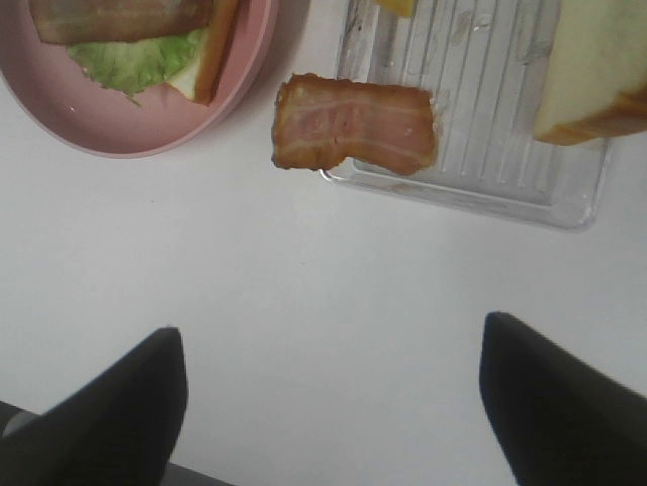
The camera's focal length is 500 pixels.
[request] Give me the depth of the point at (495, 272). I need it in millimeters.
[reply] Around 293 mm.
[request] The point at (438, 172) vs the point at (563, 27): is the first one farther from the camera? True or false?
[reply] True.
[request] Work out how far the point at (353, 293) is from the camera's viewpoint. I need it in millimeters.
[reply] Around 316 mm.
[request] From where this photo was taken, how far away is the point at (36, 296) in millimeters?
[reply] Around 380 mm.
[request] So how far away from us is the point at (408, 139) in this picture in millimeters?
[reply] Around 267 mm.
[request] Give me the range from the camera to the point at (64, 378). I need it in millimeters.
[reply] Around 382 mm.
